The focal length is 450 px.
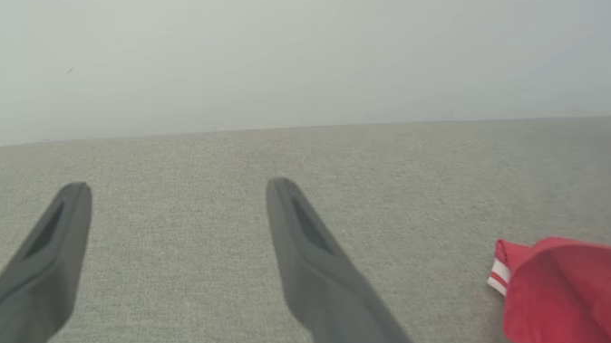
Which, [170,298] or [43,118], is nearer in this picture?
[170,298]

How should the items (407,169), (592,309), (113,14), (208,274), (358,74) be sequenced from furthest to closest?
(358,74) > (113,14) > (407,169) > (208,274) > (592,309)

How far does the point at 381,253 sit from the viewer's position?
1.055ft

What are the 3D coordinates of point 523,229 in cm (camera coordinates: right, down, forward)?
(15.2, 4.1, 35.6)

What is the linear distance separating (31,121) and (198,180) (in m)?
0.43

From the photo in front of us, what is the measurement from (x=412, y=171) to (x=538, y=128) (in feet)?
0.64

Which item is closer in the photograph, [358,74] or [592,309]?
[592,309]

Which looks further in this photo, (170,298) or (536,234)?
(536,234)

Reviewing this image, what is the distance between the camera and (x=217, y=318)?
0.855 ft

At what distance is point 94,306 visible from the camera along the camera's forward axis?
256mm

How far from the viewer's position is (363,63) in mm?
689

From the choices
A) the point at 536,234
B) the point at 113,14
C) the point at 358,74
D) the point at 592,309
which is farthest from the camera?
the point at 358,74

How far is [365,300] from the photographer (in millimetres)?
75

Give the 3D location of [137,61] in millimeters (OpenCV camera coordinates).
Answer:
(-247, -165, 625)

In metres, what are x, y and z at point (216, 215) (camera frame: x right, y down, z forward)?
(-0.070, 0.035, 0.347)

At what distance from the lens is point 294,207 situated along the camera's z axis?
97mm

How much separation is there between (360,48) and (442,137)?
233 mm

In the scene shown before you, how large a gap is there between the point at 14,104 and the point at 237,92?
1.171 feet

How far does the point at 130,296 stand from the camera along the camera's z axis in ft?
0.87

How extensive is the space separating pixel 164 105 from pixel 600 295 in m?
0.57

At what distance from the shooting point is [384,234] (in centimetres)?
34.0

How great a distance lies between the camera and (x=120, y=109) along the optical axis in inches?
25.82

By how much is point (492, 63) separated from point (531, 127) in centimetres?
21.8
